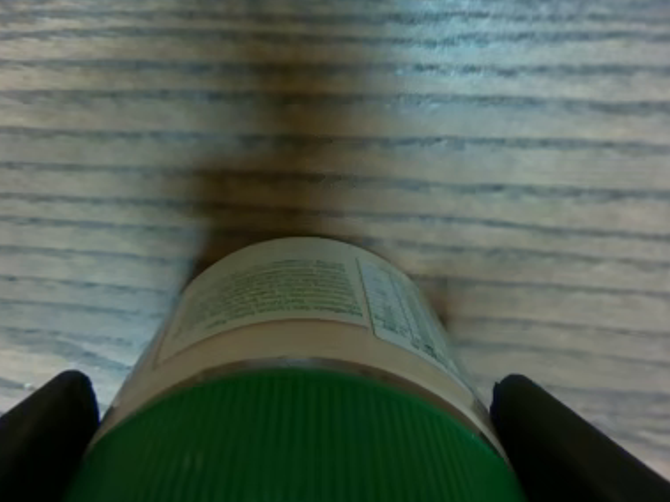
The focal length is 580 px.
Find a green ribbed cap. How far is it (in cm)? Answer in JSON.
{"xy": [276, 441], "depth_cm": 5.8}
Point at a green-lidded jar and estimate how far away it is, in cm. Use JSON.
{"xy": [299, 409], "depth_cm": 6.2}
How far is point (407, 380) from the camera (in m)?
0.070
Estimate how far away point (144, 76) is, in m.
0.125
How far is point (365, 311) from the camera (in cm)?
8.7
